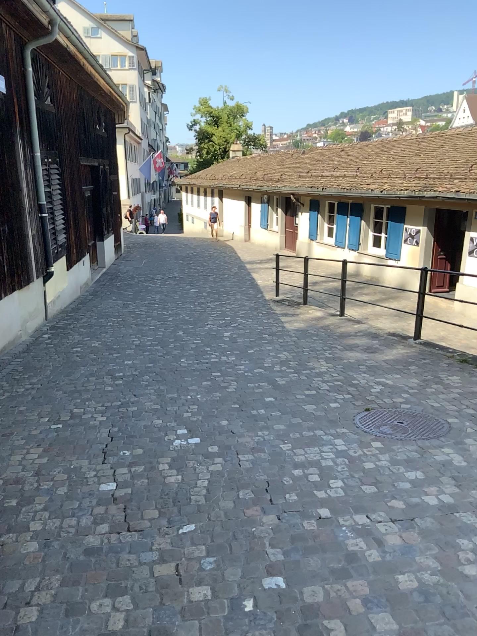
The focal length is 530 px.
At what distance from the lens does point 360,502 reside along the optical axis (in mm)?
2998

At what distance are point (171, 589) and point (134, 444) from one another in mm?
1657

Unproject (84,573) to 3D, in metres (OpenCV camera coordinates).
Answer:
(-0.72, 1.19, 2.45)

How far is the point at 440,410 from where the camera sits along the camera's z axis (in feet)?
14.4

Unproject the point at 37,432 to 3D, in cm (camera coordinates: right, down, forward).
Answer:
(-160, 92, 419)

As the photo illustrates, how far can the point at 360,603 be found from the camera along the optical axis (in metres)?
2.19

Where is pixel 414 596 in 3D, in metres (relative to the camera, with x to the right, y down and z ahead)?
(0.74, 1.18, 2.23)

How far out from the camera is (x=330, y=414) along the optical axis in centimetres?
439

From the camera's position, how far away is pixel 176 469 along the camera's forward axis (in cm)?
348

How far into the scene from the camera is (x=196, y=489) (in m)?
3.21

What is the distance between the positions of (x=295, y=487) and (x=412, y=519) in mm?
699

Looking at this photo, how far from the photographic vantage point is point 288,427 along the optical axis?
163 inches

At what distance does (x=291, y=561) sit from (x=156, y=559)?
0.64m

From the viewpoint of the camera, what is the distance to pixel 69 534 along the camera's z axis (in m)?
2.77

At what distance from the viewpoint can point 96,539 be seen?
107 inches
